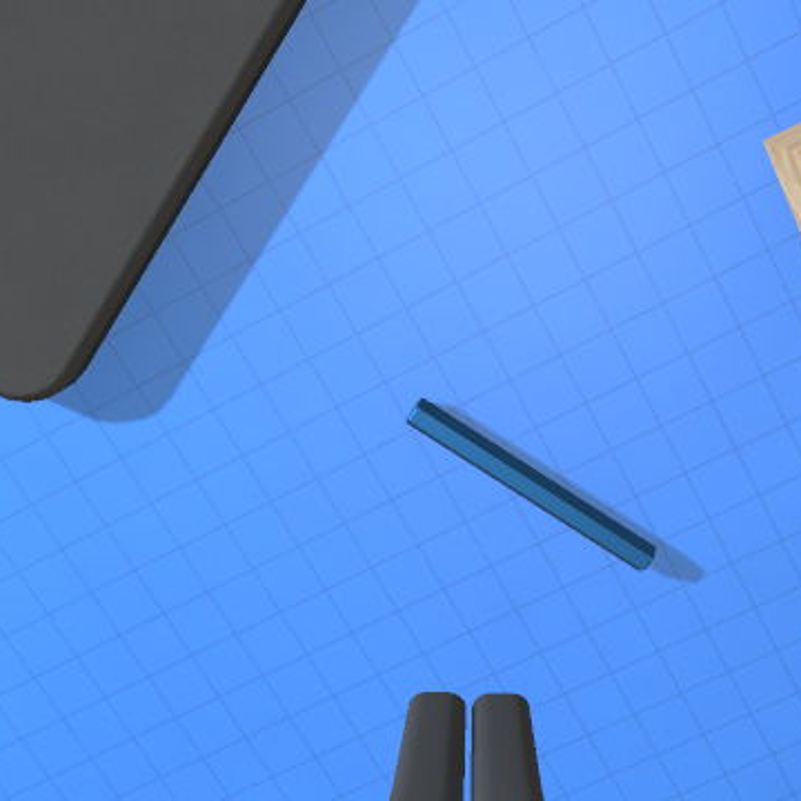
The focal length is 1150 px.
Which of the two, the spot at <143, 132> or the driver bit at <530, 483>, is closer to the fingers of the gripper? the driver bit at <530, 483>
